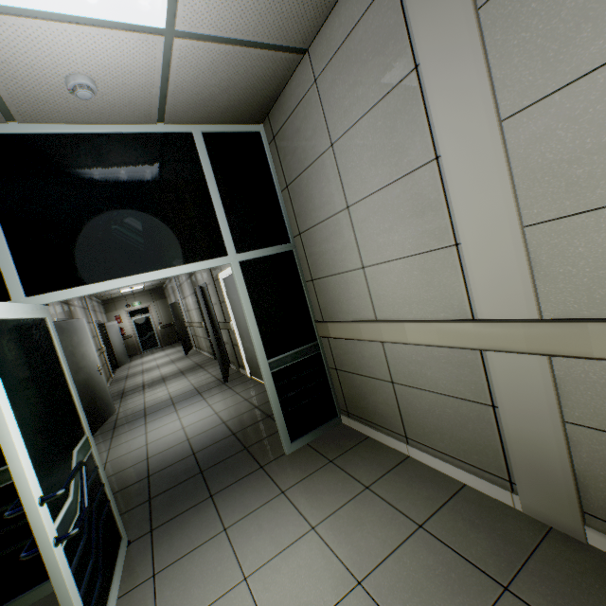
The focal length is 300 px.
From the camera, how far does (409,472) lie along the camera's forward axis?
236 centimetres

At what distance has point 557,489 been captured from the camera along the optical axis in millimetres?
1579

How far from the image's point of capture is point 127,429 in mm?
5094

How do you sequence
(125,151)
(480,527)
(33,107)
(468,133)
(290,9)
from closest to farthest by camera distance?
(468,133) < (480,527) < (290,9) < (33,107) < (125,151)

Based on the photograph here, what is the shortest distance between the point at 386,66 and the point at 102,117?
215cm

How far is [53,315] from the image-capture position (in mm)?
5906

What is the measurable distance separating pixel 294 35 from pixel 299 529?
341cm

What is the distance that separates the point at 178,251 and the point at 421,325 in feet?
6.92

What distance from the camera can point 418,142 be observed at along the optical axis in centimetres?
173

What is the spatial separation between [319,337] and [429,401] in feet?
4.48

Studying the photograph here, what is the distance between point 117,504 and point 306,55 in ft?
14.3

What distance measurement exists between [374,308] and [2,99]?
292cm

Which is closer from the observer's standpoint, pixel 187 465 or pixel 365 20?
pixel 365 20

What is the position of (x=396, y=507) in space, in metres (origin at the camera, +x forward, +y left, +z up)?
(2.06, -0.64, -1.39)

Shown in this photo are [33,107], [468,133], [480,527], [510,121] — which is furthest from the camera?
[33,107]

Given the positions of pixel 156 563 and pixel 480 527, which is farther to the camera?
pixel 156 563

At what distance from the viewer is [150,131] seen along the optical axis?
2.62 metres

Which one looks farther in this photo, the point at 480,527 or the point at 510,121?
the point at 480,527

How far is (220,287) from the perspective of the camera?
6387mm

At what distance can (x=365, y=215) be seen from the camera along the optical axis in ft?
7.37

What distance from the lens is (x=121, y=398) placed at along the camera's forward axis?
7465 mm

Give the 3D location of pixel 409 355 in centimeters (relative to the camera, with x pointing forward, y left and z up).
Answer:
(225, -79, -39)

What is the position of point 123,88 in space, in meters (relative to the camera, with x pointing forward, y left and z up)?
(2.14, 1.27, 1.52)
